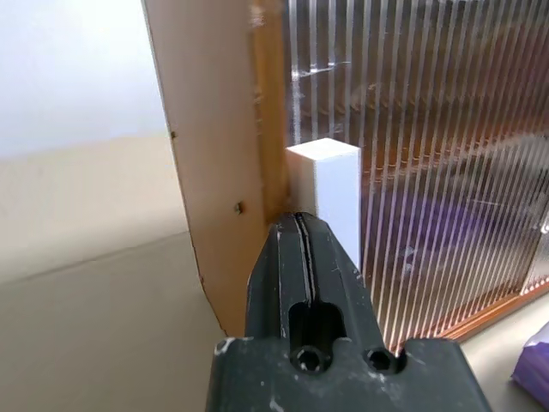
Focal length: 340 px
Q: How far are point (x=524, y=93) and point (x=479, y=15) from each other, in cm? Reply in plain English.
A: Estimated: 5.1 centimetres.
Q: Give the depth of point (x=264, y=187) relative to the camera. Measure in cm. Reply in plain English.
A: It's 10.8 centimetres away.
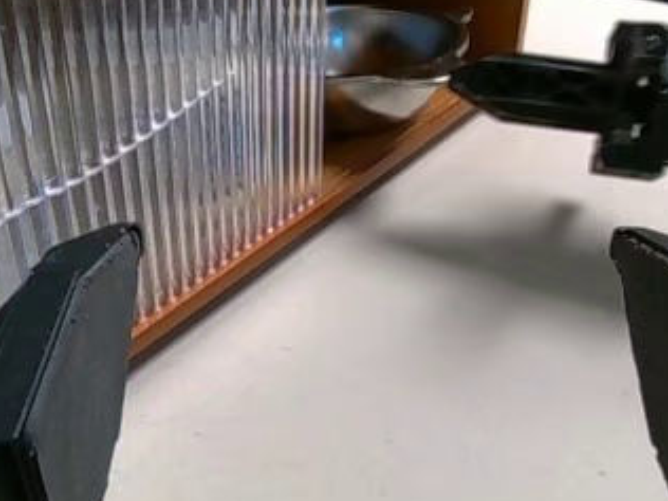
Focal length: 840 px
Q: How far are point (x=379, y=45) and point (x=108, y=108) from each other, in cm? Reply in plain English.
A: Estimated: 27.1 centimetres.
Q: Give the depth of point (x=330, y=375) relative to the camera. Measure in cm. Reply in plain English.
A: It's 31.7 centimetres away.
